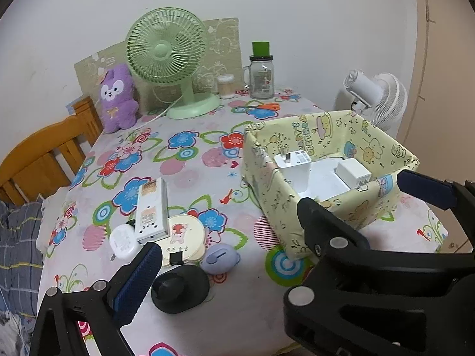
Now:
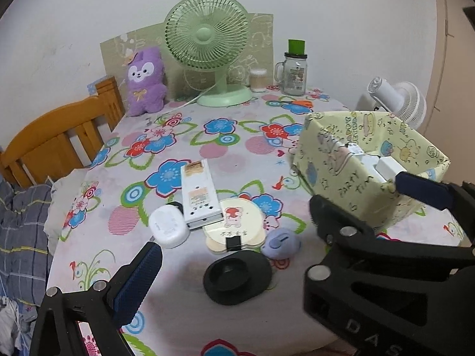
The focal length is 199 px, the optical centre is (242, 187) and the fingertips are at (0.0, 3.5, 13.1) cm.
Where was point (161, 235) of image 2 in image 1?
[118, 251]
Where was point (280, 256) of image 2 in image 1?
[217, 271]
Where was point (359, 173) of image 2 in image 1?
[282, 191]
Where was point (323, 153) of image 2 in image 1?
[258, 167]
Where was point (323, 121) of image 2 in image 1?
[265, 131]
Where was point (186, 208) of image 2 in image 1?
[137, 227]
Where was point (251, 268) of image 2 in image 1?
[189, 281]
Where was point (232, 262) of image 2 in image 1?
[171, 276]
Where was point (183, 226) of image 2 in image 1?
[135, 243]
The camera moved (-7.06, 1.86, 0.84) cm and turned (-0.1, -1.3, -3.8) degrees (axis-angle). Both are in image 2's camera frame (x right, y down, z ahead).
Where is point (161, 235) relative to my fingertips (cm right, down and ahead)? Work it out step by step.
Match in image 1: (118, 251)
Lens distortion: too large to triangulate
Depth by eye: about 20.9 cm
Right of the camera: about -9.3 cm
Down from the camera: about 5.5 cm
From the fingertips = (right, down, depth) - fingertips = (-9.3, 5.5, 20.9) - (0.0, 3.5, 13.1) = (-9.3, 2.0, 7.8) cm
If I closed now, would that point be between the fingertips? no
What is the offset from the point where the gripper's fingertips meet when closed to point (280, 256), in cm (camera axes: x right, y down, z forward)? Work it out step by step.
Match in image 1: (217, 271)
Lens distortion: too large to triangulate
Depth by eye: about 19.9 cm
Right of the camera: about 4.0 cm
Down from the camera: about 7.3 cm
From the fingertips = (right, down, depth) - fingertips = (4.0, 7.3, 19.9) - (0.0, 3.5, 13.1) = (4.0, 3.8, 6.8) cm
If I closed now, would that point be between the fingertips? no
